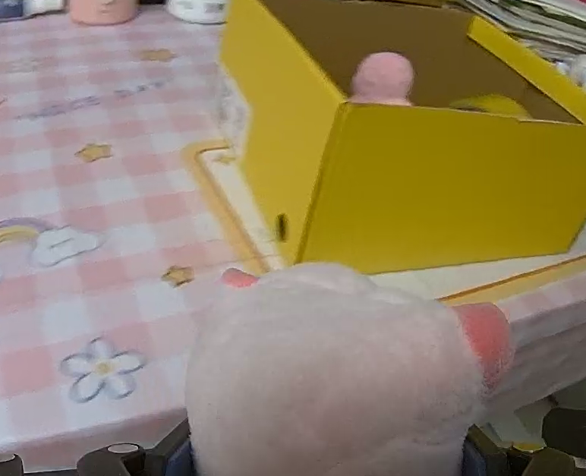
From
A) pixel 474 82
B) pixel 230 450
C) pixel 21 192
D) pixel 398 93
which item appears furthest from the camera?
pixel 474 82

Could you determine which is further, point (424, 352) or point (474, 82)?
point (474, 82)

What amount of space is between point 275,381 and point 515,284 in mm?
326

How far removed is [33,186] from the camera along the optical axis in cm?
36.9

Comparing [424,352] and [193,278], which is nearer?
[424,352]

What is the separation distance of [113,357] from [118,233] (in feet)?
0.323

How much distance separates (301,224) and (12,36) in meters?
0.474

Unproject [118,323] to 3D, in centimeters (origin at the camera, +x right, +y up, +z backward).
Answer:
(-9.4, -4.5, -29.4)

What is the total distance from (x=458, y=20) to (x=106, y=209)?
14.60 inches

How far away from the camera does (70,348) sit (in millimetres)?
274

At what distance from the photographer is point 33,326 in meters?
0.279

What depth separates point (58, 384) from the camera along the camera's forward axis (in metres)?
0.256

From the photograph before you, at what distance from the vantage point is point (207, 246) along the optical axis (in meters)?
0.356

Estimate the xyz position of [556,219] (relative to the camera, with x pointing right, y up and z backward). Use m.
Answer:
(0.197, 0.016, -0.395)

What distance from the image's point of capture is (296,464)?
0.342 ft

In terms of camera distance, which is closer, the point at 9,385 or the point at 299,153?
the point at 9,385

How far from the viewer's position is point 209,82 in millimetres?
545

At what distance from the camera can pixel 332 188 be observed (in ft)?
0.993

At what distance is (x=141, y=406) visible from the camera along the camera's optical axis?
0.258 meters

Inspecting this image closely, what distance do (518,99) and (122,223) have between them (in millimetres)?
348

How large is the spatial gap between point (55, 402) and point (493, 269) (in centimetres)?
30.4

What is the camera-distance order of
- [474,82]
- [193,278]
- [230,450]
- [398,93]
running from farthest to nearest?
[474,82]
[398,93]
[193,278]
[230,450]

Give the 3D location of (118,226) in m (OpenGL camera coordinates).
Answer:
(-0.112, 0.008, -0.354)
